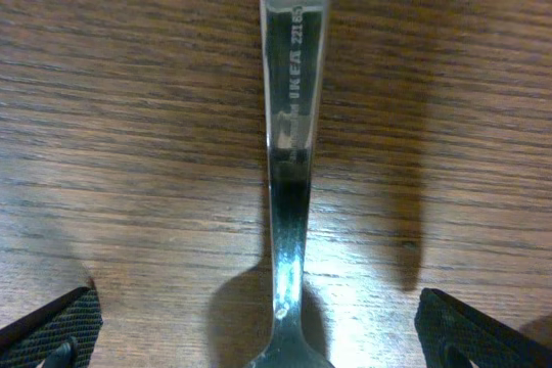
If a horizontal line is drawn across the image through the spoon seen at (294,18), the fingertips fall below it.
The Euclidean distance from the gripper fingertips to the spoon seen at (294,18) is 7 cm.
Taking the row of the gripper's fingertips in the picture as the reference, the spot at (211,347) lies below it.
